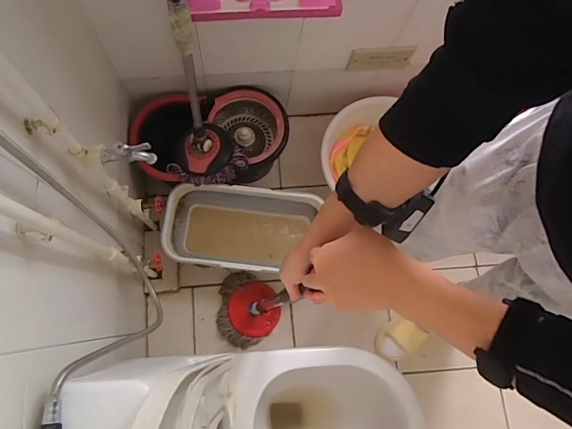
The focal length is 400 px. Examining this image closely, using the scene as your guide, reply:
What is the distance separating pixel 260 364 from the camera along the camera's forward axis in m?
0.801

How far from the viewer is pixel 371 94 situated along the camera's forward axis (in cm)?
119.5

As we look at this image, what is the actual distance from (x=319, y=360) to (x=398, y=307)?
1.636 feet

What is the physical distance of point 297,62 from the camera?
1033 mm

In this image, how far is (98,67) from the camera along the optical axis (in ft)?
3.133

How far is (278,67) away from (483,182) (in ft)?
2.177

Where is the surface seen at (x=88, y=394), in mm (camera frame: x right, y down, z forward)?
(-268, 244, 526)

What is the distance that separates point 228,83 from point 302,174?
38.0 cm

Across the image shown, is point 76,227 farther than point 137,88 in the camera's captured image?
No

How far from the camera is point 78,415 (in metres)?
0.517

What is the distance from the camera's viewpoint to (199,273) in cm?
116.4

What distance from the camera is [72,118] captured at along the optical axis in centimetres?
100.6

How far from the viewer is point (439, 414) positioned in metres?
1.214

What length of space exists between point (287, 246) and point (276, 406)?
444 mm

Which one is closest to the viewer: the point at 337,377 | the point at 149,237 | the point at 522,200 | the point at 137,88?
the point at 522,200

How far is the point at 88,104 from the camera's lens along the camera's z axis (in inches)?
39.69

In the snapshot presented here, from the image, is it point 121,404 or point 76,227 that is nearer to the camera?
point 121,404

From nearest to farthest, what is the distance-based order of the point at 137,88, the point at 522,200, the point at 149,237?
the point at 522,200, the point at 137,88, the point at 149,237

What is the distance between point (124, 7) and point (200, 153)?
358mm

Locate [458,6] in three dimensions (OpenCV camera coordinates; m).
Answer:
(0.120, -0.145, 0.290)

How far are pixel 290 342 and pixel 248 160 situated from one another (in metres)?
0.572

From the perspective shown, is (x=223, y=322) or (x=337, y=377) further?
(x=223, y=322)

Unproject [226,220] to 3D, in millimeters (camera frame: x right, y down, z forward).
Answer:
(-182, 18, 1218)
